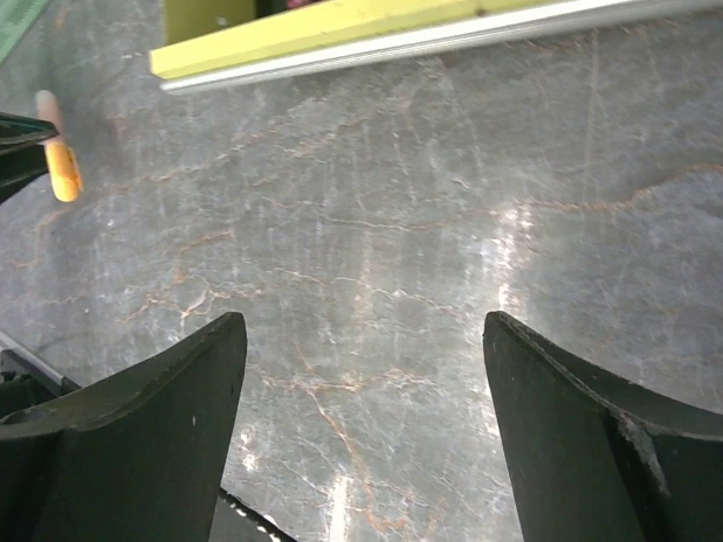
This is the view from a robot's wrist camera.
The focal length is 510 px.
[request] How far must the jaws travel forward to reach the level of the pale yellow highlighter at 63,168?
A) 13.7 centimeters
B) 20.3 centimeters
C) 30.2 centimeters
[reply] B)
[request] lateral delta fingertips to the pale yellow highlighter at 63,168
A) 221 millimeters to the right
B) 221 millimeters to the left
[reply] B)
